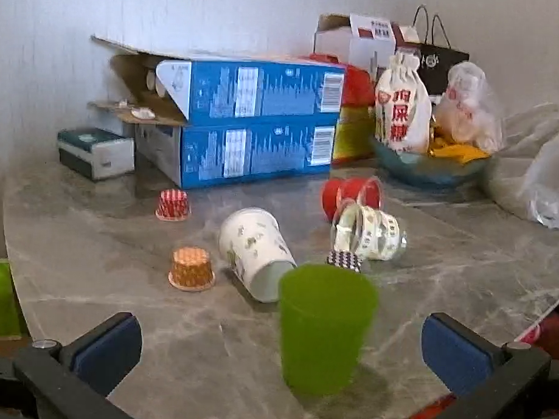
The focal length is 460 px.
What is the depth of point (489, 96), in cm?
76.6
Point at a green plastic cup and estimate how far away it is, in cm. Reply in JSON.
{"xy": [329, 304], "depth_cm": 31.4}
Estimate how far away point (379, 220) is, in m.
0.521
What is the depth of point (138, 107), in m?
0.762
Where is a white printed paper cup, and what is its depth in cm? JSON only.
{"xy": [255, 250], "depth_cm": 44.1}
